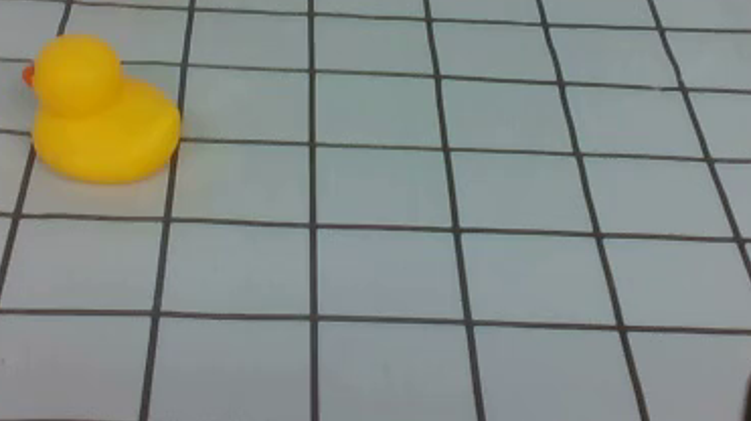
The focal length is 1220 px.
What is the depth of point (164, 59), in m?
0.442
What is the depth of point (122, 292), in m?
0.362
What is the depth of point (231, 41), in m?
0.453
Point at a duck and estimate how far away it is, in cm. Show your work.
Position in the image: (104, 124)
Edge pixels: (32, 65), (152, 171)
Span in pixels = √((152 − 32)² + (171 − 65)²) = 160 px
Real span ≈ 5.0 cm
Depth = focal length × real span / span in pixels = 1220 × 5.0 / 160 = 38.1 cm
